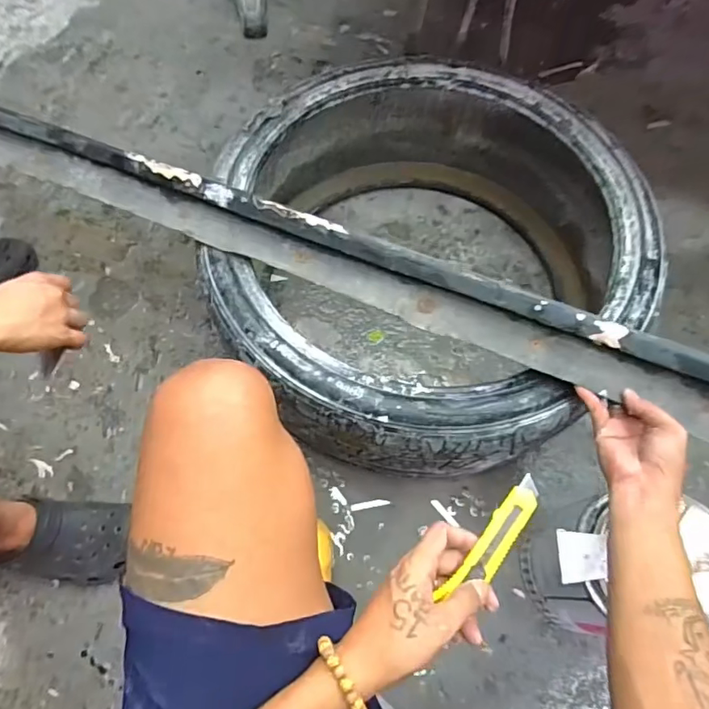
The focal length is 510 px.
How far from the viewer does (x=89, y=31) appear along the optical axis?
118.7cm

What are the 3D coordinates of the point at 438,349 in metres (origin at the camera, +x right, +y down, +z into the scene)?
(0.143, -0.009, 0.861)

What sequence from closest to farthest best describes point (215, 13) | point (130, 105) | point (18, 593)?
point (18, 593) → point (130, 105) → point (215, 13)

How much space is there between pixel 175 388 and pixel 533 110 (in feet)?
2.203

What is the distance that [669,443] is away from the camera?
0.481 m

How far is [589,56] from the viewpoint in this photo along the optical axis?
44.78 inches

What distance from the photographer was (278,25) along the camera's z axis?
118.6 centimetres

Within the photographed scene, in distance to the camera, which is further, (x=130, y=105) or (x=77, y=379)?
(x=130, y=105)

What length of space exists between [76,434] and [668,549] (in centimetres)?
79.7

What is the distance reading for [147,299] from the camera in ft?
2.925

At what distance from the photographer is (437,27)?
1.326 metres

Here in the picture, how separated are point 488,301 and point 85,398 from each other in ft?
2.140

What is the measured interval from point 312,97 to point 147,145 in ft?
1.505

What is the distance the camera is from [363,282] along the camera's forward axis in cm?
60.6

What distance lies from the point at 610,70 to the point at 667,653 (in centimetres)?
119.6

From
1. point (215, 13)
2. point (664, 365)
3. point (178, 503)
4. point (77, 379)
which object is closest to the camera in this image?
point (178, 503)

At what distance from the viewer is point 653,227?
658 mm

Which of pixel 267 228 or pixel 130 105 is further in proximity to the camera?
pixel 130 105

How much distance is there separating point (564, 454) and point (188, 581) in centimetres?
60.9

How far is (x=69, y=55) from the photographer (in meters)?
1.148

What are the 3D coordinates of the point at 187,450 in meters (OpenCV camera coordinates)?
(-0.119, 0.069, 0.363)

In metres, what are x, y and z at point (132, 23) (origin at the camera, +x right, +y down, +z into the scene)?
(-0.531, -0.789, 1.210)

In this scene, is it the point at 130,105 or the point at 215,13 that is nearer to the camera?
the point at 130,105
